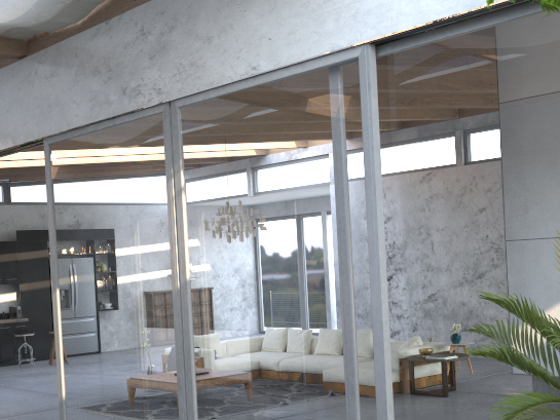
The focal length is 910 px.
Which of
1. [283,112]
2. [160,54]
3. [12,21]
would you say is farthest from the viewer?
[12,21]

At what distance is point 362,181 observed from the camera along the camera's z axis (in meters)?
4.72

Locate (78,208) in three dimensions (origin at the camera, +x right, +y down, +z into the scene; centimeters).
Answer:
(-153, 0, 707)

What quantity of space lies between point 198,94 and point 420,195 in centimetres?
189

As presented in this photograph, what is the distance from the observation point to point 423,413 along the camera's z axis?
4.50m

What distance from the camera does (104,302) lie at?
6.79 m

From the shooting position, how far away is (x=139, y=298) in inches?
253

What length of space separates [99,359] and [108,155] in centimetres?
153

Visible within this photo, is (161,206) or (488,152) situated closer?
(488,152)

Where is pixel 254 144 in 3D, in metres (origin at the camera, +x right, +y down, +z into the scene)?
(-0.15, -0.38, 5.41)

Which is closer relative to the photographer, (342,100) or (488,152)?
(488,152)

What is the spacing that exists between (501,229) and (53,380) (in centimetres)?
1126

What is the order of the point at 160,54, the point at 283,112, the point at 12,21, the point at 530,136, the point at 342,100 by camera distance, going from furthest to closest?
1. the point at 12,21
2. the point at 160,54
3. the point at 283,112
4. the point at 342,100
5. the point at 530,136

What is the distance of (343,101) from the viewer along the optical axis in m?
4.83

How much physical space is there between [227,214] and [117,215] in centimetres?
132

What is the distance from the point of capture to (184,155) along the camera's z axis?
19.6 ft

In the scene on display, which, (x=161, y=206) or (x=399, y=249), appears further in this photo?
(x=161, y=206)

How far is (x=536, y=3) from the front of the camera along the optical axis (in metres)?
4.00

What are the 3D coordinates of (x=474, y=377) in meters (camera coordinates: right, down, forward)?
(0.93, 0.80, 4.26)

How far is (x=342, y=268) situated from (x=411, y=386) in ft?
2.39

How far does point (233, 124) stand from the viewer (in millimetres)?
5564

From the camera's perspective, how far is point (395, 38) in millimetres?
4623

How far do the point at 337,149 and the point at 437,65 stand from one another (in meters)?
0.73
